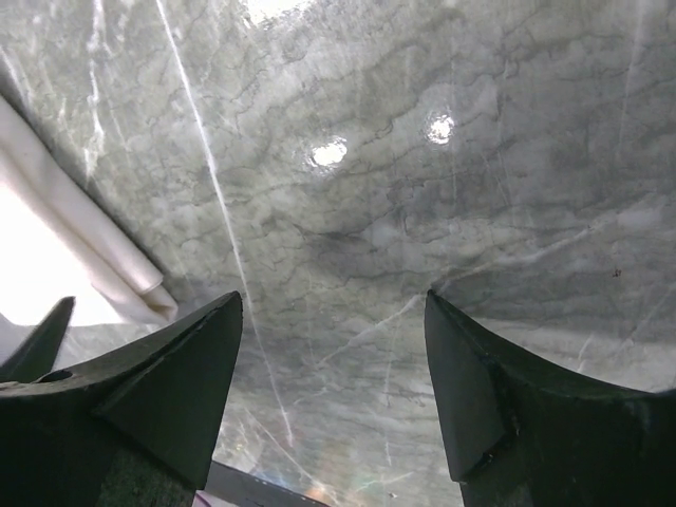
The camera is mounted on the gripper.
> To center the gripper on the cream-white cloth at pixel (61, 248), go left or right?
Left
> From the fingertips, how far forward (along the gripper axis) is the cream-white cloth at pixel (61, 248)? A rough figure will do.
~5 cm
